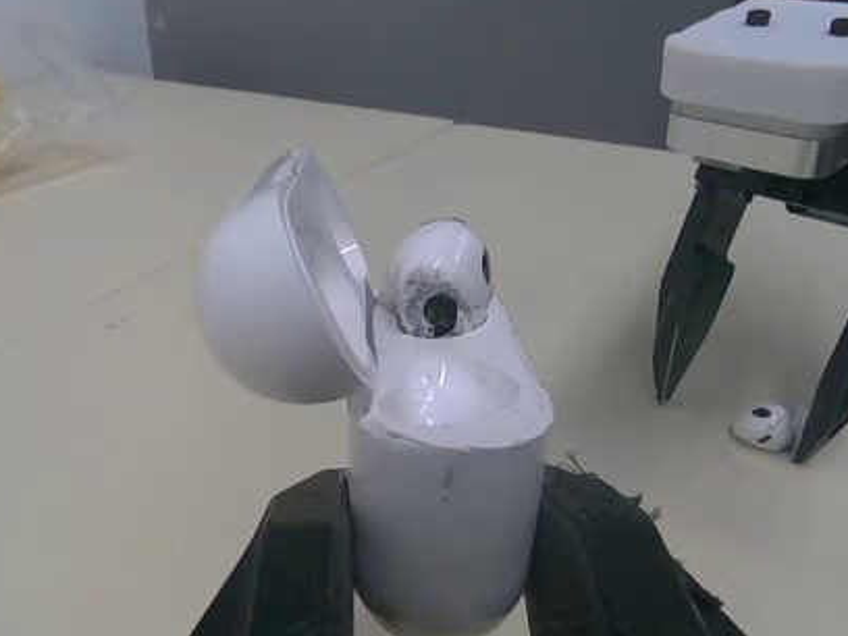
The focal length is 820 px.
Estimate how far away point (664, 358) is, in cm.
26.7
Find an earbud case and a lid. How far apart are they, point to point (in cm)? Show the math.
Earbud case: at (449, 416), depth ~ 7.6 cm
Lid: at (283, 298), depth ~ 7.5 cm
Gap across the image ~ 1.9 cm
Depth gap = 7.6 - 7.5 = 0.1 cm
Distance = sqrt(gap across the image**2 + depth gap**2) = sqrt(1.9**2 + 0.1**2) = 1.9 cm
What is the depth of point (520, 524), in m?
0.081
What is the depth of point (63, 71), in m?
0.501
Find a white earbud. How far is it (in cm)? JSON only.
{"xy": [765, 427], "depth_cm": 25.1}
